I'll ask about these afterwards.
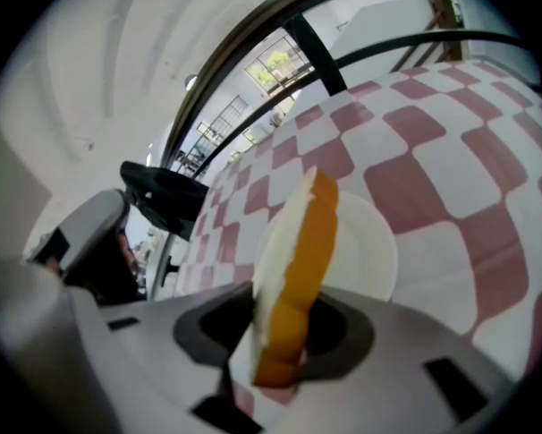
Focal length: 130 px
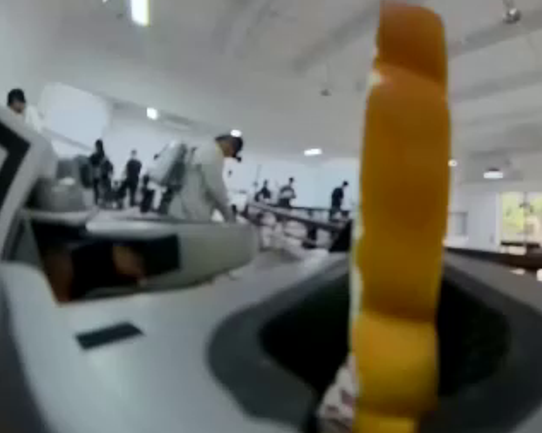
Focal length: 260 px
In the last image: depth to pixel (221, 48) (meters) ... 3.855
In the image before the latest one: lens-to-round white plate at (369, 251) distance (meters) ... 0.100
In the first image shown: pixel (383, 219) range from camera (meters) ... 0.098
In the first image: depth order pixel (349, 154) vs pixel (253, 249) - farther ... pixel (253, 249)
